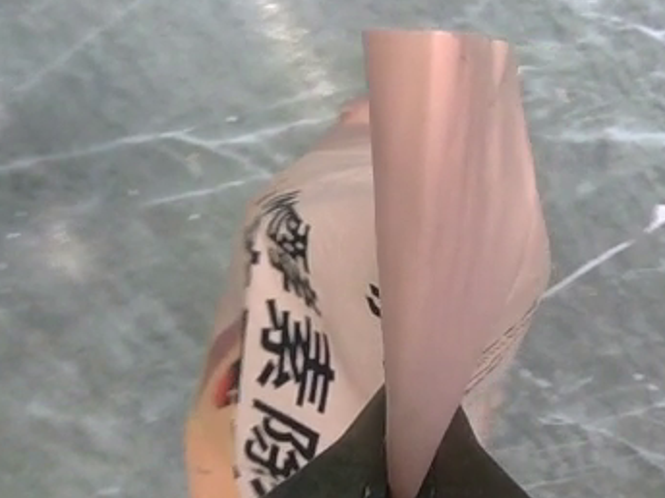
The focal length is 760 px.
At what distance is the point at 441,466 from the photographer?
9.3cm

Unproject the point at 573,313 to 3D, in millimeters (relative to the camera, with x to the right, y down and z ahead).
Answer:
(128, 34, 393)

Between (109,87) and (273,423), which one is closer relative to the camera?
(273,423)

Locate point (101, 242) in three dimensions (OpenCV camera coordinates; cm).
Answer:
(-10.7, -0.3, 37.7)

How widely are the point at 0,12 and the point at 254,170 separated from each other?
0.129m

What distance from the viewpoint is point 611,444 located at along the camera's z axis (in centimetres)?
39.9

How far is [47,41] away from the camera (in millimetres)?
370

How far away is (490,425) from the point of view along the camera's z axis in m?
0.393

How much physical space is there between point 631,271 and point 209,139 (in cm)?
22.7

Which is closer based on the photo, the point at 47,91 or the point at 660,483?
the point at 47,91

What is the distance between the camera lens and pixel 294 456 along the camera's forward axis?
178 millimetres

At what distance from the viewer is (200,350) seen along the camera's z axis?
38.3 centimetres

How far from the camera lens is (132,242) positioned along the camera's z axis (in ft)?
1.239

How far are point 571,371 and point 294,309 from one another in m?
0.256

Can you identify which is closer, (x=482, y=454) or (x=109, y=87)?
(x=482, y=454)

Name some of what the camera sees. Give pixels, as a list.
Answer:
- paper bag [445,201]

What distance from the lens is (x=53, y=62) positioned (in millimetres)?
371

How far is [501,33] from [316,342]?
0.252 meters
